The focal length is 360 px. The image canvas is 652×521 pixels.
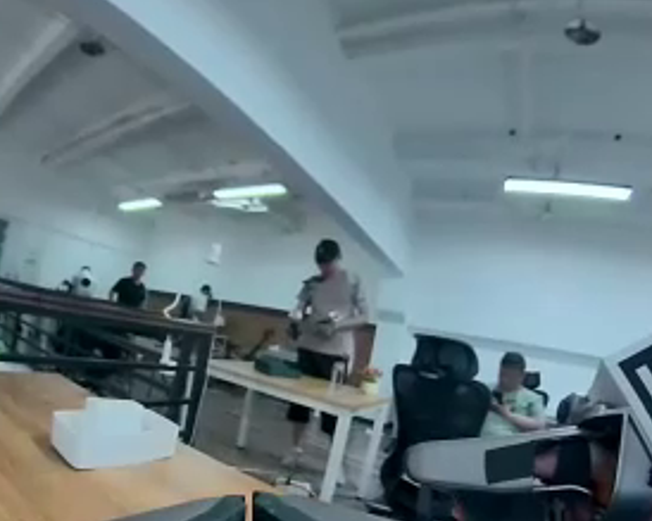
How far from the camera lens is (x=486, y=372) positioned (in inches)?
179.82

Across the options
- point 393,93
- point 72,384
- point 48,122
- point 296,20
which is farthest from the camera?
point 48,122

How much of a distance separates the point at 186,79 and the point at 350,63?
6.498 feet

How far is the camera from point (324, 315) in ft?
8.90

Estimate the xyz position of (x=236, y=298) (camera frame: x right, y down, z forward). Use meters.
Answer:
(-1.462, 0.620, 5.831)

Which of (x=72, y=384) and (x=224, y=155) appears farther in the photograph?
(x=224, y=155)

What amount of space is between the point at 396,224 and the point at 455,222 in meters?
1.17

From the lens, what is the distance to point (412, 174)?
4.98m

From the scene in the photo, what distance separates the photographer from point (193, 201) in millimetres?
5571

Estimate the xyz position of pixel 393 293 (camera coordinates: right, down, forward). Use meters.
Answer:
(0.978, 0.467, 5.278)

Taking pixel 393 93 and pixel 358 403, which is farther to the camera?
pixel 393 93

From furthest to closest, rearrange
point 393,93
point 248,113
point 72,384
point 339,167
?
point 393,93 → point 339,167 → point 248,113 → point 72,384

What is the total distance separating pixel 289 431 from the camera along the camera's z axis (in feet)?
11.53

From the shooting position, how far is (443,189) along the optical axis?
5.09 meters

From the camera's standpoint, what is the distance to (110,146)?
5.10 meters

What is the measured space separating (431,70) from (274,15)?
168.4 cm

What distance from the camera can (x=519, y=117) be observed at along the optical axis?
3612mm

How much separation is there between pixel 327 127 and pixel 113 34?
1.81 m

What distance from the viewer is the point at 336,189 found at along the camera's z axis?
119.84 inches

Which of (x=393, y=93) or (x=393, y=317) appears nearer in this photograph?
(x=393, y=93)

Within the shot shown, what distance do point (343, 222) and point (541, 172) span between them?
2558 mm

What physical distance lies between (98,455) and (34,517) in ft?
0.58

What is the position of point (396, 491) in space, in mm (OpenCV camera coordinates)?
(379, 1075, 1539)
